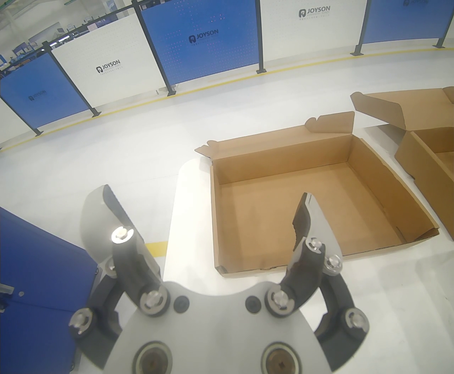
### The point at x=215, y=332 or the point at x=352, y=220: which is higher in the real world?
It's the point at x=215, y=332.

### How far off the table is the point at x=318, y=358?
It's 24.2 centimeters up.

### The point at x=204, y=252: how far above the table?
It's 0.0 centimeters up.

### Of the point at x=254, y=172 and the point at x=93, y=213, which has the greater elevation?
The point at x=93, y=213 is higher.

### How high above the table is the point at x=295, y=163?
It's 2.2 centimeters up.

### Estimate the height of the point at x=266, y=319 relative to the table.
It's 24.1 centimeters up.

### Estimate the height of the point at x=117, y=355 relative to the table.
Its height is 25.4 centimeters.

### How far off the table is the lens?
The camera is at 31.7 centimeters.

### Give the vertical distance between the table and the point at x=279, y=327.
It's 24.1 centimeters up.

